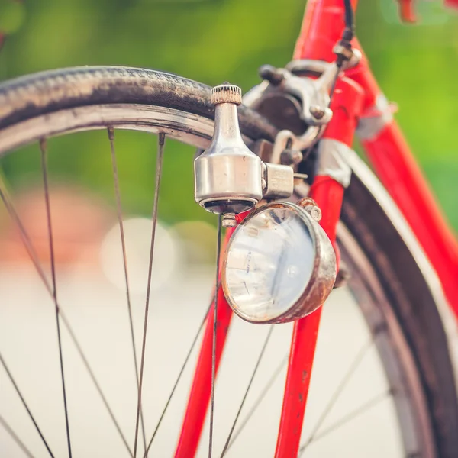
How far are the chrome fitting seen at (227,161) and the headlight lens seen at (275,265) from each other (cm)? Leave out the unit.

8.0

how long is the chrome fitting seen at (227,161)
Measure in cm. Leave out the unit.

8.2

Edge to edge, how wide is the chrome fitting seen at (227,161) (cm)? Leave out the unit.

4.2

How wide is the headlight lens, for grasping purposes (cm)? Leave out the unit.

8.1

